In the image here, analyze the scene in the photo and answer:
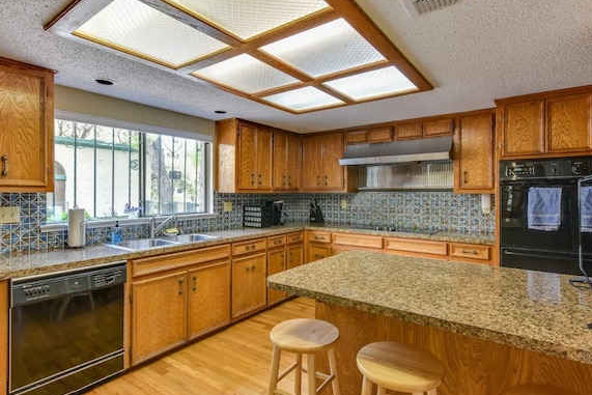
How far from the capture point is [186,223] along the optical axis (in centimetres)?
354

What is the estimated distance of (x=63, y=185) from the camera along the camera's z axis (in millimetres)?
2718

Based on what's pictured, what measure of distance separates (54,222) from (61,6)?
1801 mm

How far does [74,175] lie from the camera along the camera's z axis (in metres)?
2.78

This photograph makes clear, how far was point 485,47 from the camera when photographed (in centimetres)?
187

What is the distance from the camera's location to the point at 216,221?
12.8 feet

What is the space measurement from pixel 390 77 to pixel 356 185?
2264mm

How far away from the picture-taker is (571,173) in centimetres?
262

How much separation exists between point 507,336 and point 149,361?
8.33ft

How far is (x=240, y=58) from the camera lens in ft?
6.58

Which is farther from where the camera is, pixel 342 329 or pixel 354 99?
pixel 354 99

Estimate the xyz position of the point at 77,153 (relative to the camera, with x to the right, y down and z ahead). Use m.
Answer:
(-1.91, -0.38, 2.81)

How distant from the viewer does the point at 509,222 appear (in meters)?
2.87

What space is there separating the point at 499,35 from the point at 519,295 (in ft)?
4.47

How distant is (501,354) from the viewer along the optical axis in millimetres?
1381

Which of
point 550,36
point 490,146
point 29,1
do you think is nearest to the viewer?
point 29,1

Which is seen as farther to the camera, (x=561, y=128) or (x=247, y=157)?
(x=247, y=157)

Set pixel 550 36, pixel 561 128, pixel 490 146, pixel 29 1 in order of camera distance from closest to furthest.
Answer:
pixel 29 1, pixel 550 36, pixel 561 128, pixel 490 146

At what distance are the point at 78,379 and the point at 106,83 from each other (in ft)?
6.99

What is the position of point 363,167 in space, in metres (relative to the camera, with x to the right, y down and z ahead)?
(0.94, -0.42, 4.47)

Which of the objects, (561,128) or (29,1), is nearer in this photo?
(29,1)

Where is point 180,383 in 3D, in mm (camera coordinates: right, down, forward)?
(-817, 1317, 2315)

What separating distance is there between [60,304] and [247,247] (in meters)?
1.71
